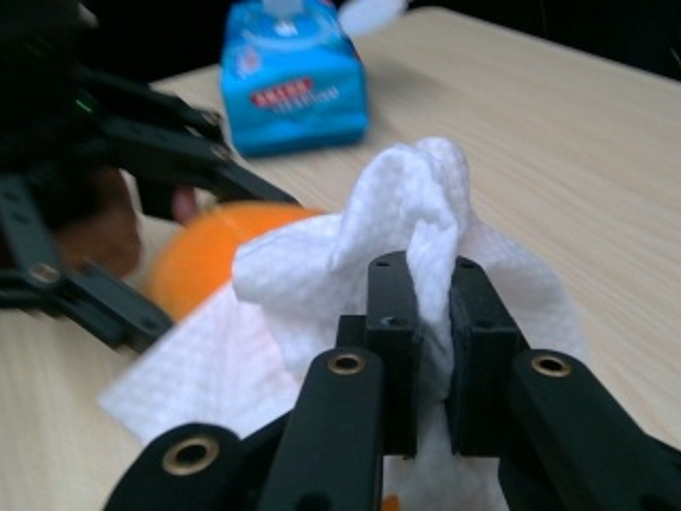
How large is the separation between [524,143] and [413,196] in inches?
12.63

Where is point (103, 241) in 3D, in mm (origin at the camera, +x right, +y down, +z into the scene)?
(-105, -6, 214)

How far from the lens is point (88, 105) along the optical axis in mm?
190

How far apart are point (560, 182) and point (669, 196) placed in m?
0.07

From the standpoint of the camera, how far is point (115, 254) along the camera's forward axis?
221 millimetres

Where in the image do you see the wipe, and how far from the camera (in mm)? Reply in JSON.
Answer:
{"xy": [403, 241], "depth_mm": 102}

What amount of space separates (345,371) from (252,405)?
0.04 metres

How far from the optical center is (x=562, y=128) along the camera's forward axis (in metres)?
0.39

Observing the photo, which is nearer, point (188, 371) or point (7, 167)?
point (188, 371)

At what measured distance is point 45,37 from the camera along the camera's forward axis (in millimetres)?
171

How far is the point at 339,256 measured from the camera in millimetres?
97

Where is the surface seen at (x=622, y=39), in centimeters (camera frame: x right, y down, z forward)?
(86.6, -66.4, 135.0)

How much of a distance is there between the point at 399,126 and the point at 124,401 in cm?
34.8

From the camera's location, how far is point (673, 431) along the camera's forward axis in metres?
0.19

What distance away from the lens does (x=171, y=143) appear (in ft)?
0.62

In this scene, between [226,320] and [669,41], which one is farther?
[669,41]

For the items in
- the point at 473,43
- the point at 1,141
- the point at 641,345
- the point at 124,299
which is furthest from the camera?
the point at 473,43

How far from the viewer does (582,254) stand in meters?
0.27
